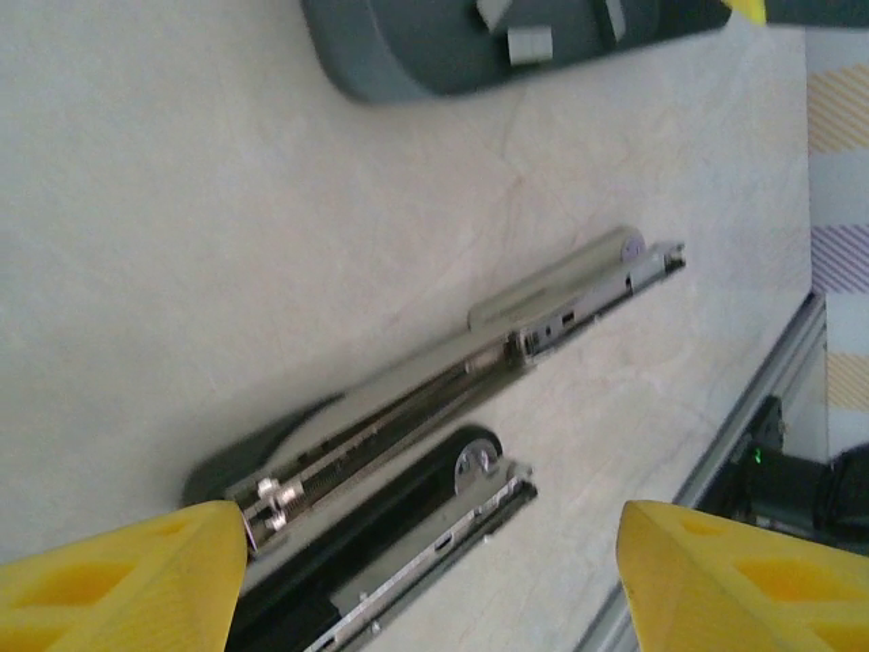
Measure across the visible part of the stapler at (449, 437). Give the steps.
Actual size ≈ 7.8 cm
Endpoints: (406, 361), (499, 525)
Size in pixels = √((499 − 406)² + (525 − 361)²) = 189 px
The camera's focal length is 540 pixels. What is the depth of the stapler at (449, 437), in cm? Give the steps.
Distance = focal length × actual size / size in pixels = 540 × 7.8 / 189 = 22.3 cm
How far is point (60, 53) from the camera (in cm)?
13.2
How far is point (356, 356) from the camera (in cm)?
20.1
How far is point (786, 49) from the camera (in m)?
0.495
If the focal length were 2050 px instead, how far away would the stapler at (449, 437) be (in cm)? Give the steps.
Distance = focal length × actual size / size in pixels = 2050 × 7.8 / 189 = 84.6 cm
